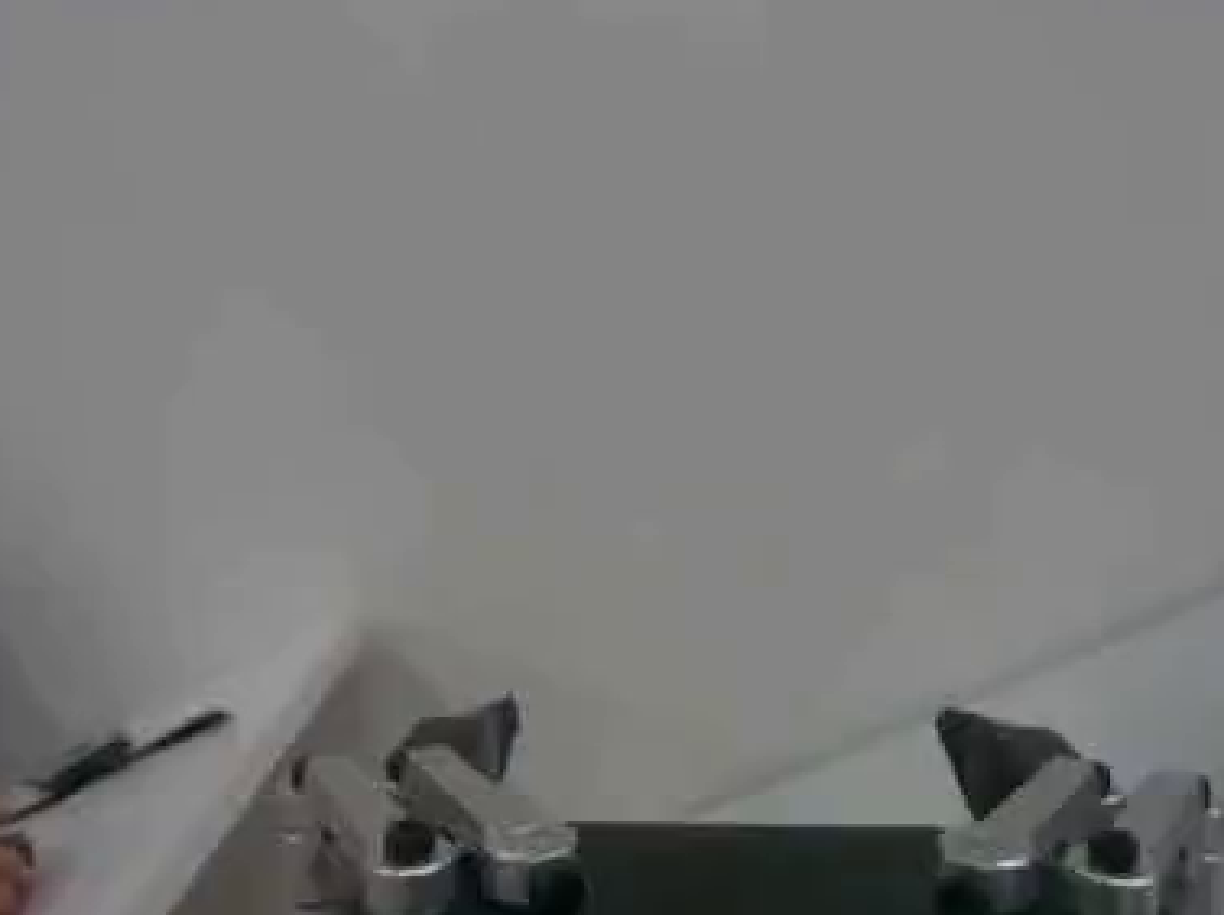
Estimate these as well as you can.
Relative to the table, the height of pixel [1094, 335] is 17.4 cm.
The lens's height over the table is 35.2 cm.
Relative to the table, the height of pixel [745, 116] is 36.6 cm.
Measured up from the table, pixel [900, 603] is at 7.2 cm.
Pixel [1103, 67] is 30.5 cm above the table.
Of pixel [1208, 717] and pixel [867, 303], pixel [1208, 717] is lower.
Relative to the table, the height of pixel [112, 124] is 52.0 cm.
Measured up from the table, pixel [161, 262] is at 44.4 cm.
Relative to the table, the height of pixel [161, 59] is 53.6 cm.
